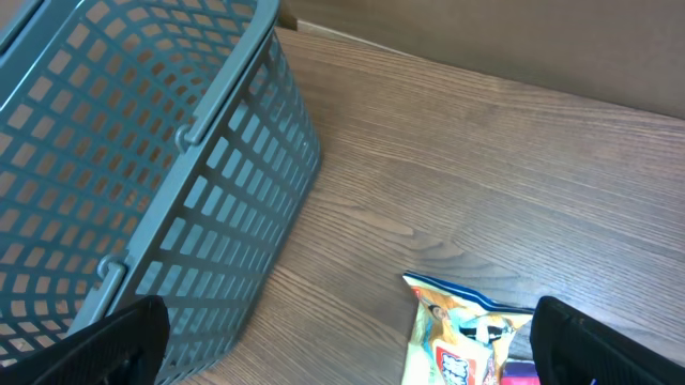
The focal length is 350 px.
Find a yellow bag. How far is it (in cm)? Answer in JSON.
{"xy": [467, 326], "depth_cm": 33.7}
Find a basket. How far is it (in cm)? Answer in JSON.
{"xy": [161, 142], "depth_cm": 52.4}
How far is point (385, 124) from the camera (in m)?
0.520
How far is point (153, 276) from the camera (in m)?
0.260
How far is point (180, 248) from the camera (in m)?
0.276
